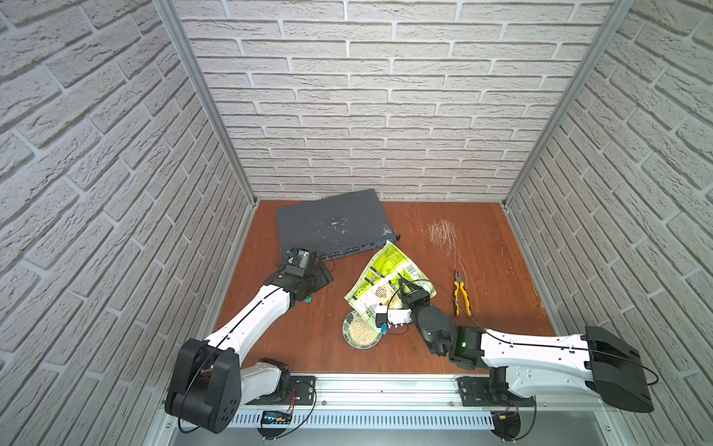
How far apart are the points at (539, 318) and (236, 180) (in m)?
1.255
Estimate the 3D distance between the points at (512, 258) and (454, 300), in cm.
32.2
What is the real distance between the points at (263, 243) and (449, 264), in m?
0.738
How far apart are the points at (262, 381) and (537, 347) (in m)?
0.558
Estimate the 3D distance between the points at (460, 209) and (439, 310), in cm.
74.1
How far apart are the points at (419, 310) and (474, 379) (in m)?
0.295
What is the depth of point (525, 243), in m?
1.148
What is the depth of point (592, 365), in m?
0.434
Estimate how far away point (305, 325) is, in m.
0.879
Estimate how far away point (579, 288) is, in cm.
85.2
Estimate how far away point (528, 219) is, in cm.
112.5
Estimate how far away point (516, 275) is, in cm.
99.4
